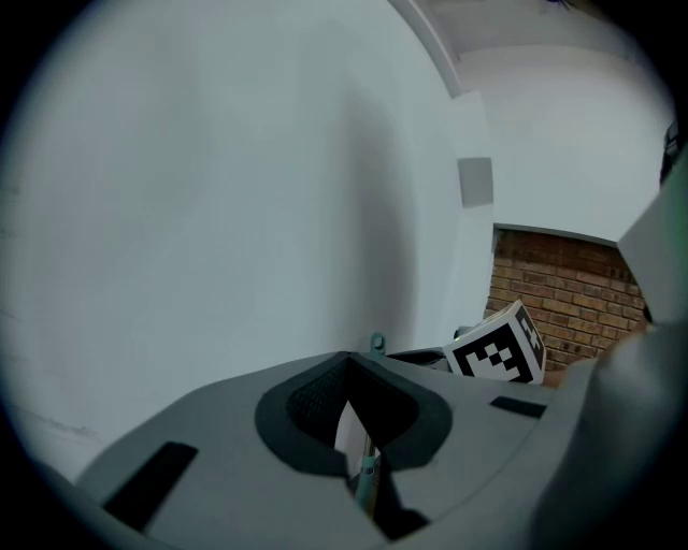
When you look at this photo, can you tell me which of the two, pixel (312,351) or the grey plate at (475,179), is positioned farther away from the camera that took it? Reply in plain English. My answer is the grey plate at (475,179).
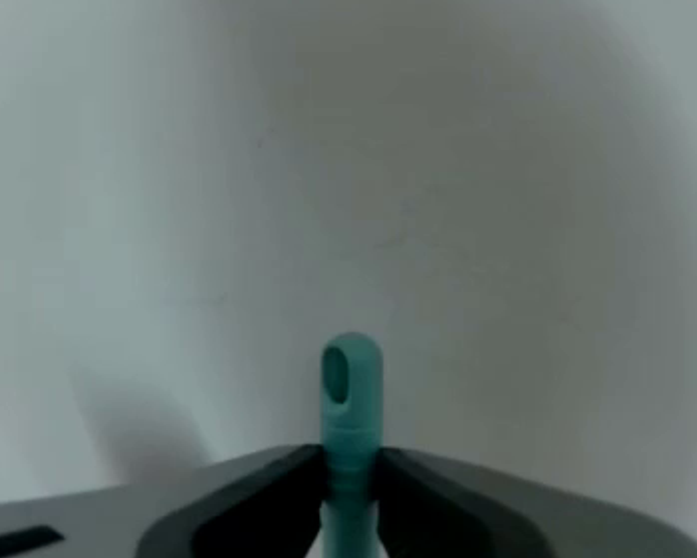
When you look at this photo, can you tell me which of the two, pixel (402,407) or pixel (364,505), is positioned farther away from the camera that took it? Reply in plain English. My answer is pixel (402,407).
